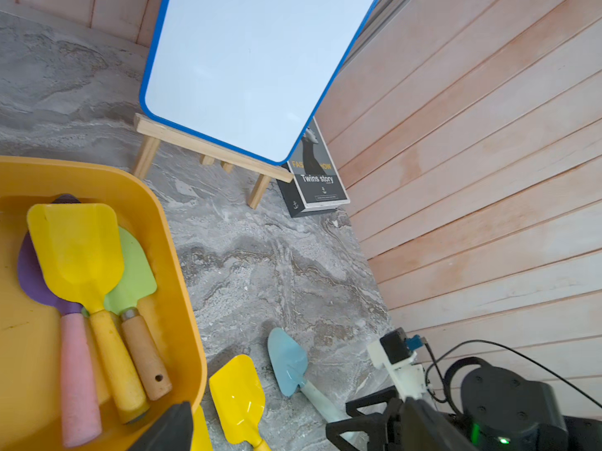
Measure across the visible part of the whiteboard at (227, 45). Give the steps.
Physical size: about 20.7 cm
Edges: (158, 20), (329, 84)
Size in pixels = sqrt((329 - 158)^2 + (84 - 20)^2) = 183 px
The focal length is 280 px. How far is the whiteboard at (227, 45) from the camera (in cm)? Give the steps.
Depth = focal length * physical size / size in pixels = 280 * 20.7 / 183 = 31.7 cm
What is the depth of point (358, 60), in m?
0.673
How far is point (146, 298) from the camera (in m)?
0.310
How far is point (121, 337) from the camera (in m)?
0.281
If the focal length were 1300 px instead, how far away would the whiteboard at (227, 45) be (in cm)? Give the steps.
Depth = focal length * physical size / size in pixels = 1300 * 20.7 / 183 = 147.0 cm
